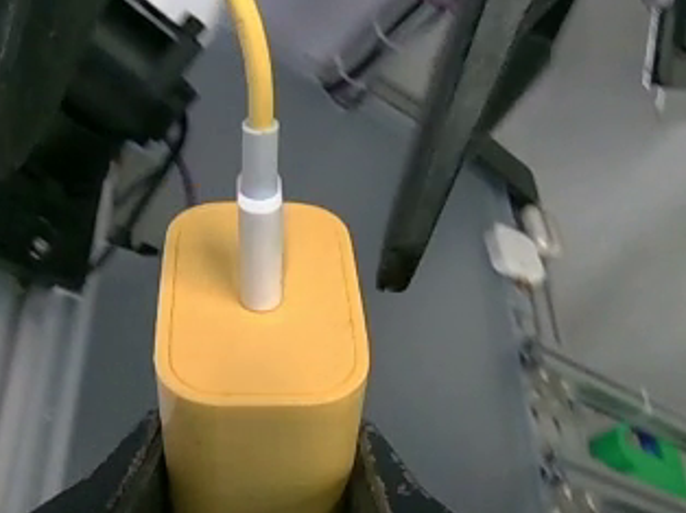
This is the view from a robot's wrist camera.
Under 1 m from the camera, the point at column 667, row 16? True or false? True
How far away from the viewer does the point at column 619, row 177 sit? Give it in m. Estimated at 1.074 m.
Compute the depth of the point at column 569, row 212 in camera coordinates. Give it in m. The point at column 569, row 212 sits about 1.105 m away.
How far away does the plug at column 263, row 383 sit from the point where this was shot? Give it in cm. 11.0 cm.
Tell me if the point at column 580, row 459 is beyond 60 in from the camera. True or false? False
